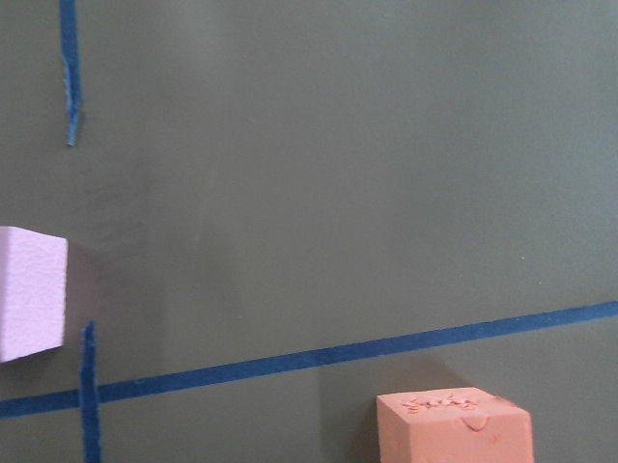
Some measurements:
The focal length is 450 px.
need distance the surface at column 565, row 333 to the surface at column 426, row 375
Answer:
3.6 in
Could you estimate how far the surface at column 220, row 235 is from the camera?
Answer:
10.3 in
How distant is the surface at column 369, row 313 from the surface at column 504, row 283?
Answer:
3.4 in
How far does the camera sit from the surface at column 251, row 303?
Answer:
10.2 in
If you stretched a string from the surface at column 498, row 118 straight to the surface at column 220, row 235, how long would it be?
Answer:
7.5 in
